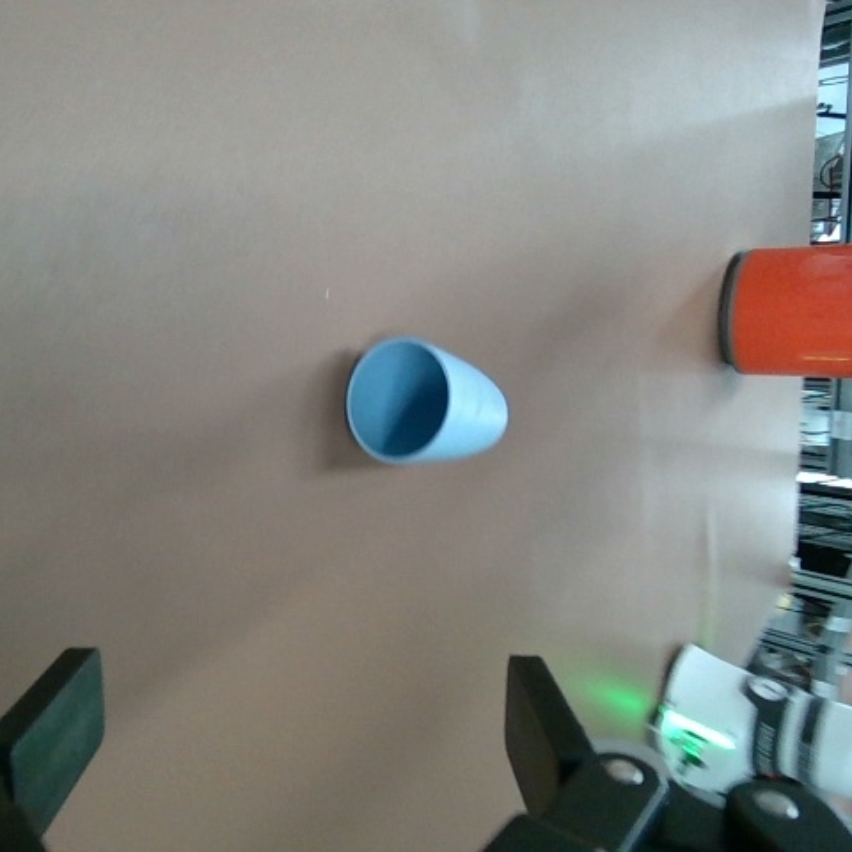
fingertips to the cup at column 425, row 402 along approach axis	31.6 cm
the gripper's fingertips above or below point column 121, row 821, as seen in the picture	above
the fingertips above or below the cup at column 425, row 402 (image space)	below
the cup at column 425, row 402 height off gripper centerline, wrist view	5.7 cm up
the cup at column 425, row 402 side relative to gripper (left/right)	right
